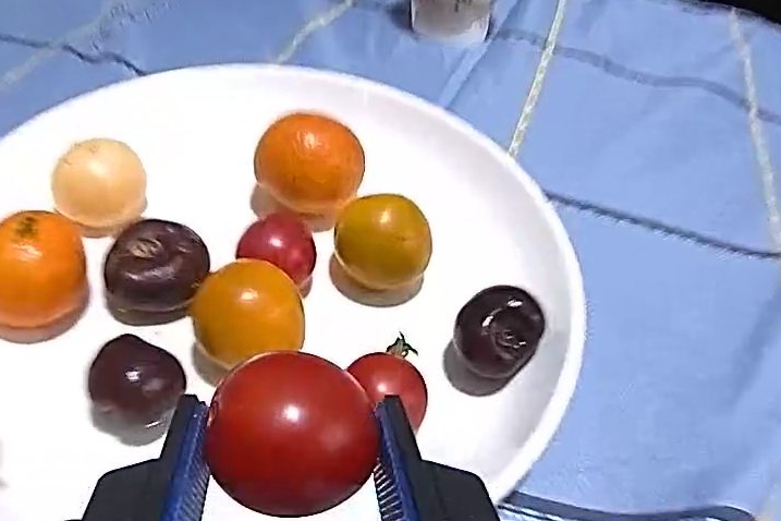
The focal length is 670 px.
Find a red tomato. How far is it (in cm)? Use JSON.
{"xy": [291, 435], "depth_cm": 10.4}
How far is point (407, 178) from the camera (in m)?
0.299
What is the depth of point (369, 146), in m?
0.311
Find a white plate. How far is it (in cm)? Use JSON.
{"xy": [25, 455], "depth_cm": 20.2}
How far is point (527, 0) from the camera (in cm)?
47.5
